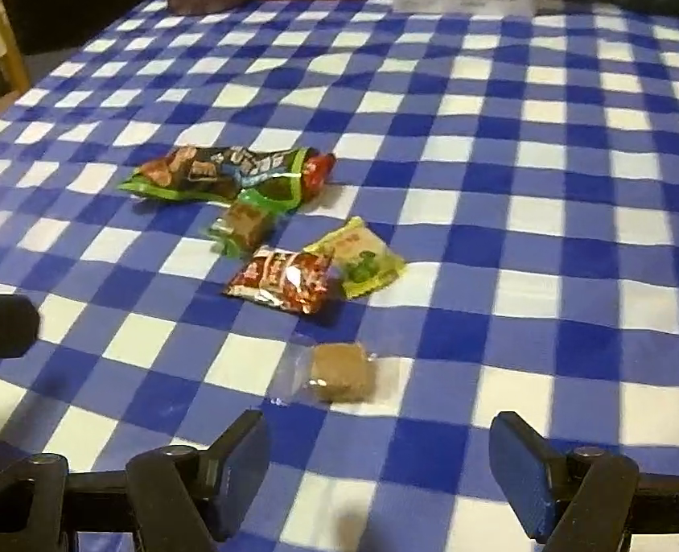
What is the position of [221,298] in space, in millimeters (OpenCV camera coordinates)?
(-53, 10, 270)

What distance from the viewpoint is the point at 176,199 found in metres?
0.330

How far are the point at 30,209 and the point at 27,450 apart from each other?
0.602 feet

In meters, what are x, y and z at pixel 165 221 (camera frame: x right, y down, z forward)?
(-0.095, -0.029, 0.317)

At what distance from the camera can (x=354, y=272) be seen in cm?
26.2

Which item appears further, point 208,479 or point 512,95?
point 512,95

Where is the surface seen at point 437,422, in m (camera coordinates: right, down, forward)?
(0.034, 0.052, 0.207)

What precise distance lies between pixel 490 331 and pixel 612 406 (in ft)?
0.190

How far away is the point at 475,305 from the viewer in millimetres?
244

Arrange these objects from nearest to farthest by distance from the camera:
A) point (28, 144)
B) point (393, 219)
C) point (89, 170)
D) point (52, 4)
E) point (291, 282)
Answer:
point (291, 282) < point (393, 219) < point (89, 170) < point (28, 144) < point (52, 4)

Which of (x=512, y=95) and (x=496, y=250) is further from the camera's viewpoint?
(x=512, y=95)

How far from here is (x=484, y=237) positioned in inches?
10.78

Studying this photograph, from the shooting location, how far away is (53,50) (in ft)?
2.839

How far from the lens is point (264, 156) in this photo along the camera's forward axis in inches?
13.05

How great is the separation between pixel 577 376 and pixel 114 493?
177mm

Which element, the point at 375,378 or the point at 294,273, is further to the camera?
the point at 294,273

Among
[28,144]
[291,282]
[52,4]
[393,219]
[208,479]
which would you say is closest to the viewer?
[208,479]

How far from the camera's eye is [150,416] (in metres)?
0.226

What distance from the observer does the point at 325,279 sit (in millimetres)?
258

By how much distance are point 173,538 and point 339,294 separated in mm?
196

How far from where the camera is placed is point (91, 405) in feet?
0.760

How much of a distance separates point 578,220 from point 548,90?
13.9cm

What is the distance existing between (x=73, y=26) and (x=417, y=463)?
0.897 m
